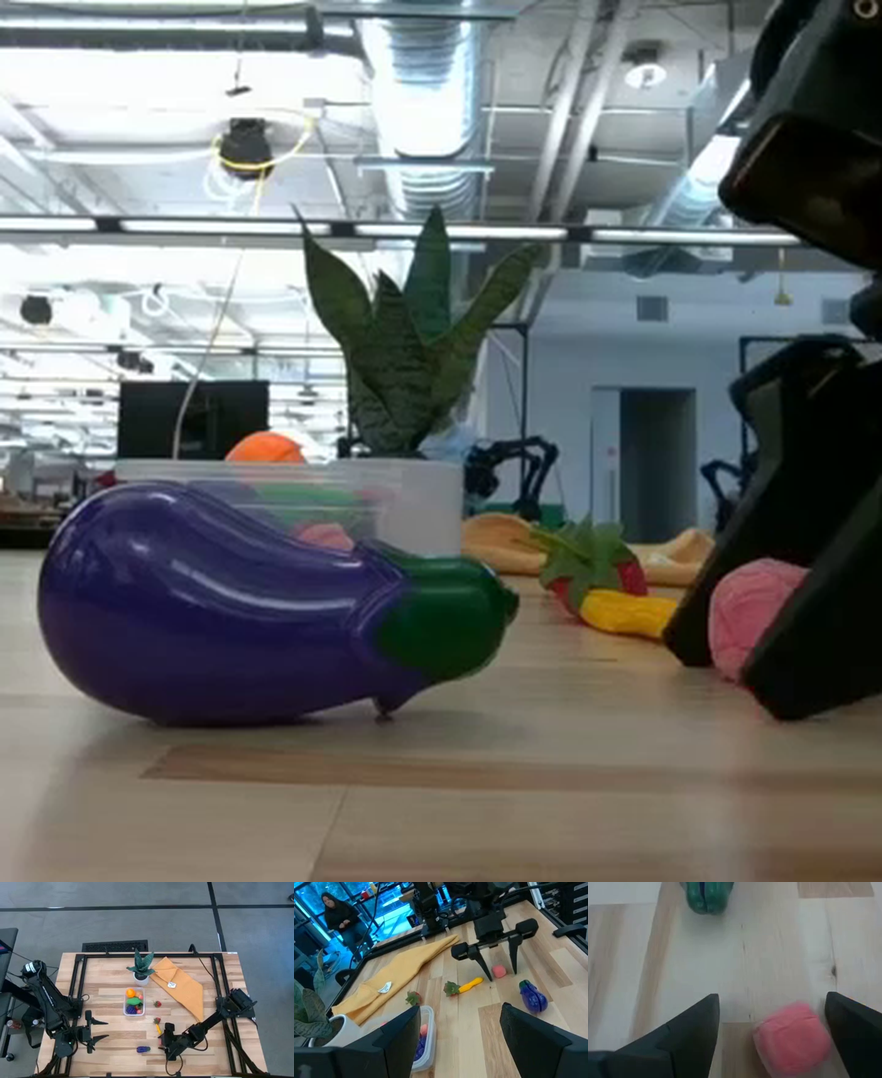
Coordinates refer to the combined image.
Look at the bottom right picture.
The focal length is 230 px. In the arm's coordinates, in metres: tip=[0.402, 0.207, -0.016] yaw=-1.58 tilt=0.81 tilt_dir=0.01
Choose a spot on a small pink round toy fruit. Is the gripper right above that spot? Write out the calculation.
Small pink round toy fruit: at (792, 1039)
Where the gripper would land: (773, 1003)
Offset right in the picture ≈ 0.004 m
Offset up in the picture ≈ -0.019 m
Picture right, in the arm's axes = (cos(yaw), sin(yaw)) = (cos(-1.58), sin(-1.58)) = (-0.009, -1.000)
Picture up, in the arm's axes = (-sin(yaw), cos(yaw)) = (1.000, -0.009)
Move = offset right · picture right + offset up · picture up = 0.004 · (-0.009, -1.000) + (-0.019) · (1.000, -0.009) = (-0.019, -0.004) m
New position = tip + move = (0.402, 0.207) + (-0.019, -0.004) = (0.383, 0.203) m
Distance to move = √((-0.019)² + (-0.004)²) = 0.019 m
Lined up (within 0.02 m)? 0.019 < 0.02, so yes
